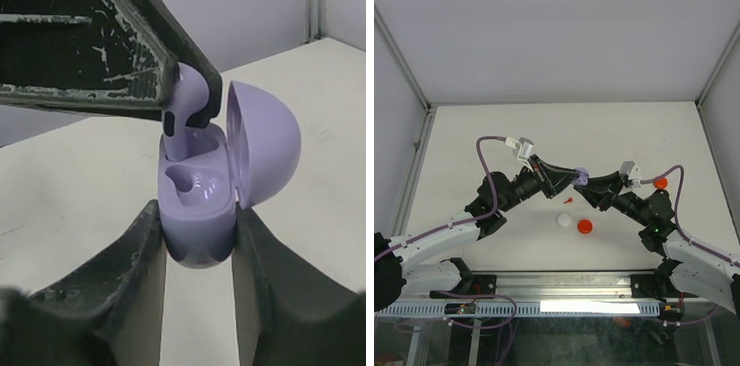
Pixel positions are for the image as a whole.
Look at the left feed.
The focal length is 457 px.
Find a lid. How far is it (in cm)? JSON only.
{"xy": [265, 146], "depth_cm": 11.2}
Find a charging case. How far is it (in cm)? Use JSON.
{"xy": [201, 195], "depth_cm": 12.1}
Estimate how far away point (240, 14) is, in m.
0.87
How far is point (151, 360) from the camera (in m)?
0.10
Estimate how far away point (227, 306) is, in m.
0.41
